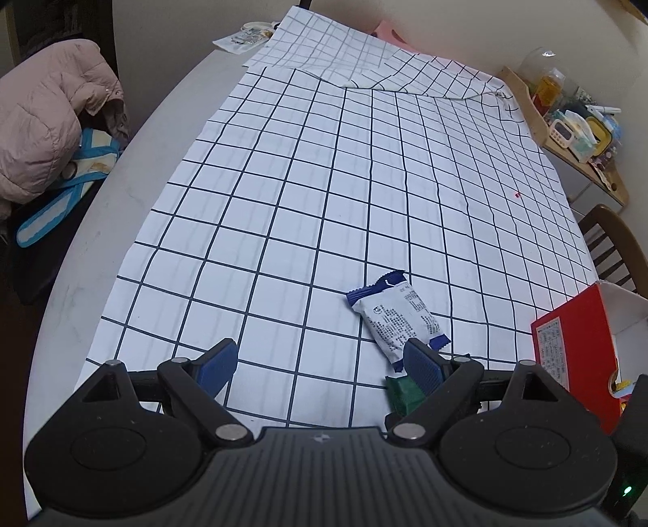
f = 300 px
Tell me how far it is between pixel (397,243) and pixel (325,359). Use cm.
14.8
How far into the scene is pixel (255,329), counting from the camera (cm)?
23.5
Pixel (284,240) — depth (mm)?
282
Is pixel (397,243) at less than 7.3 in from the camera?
No.
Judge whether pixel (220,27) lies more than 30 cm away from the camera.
Yes.
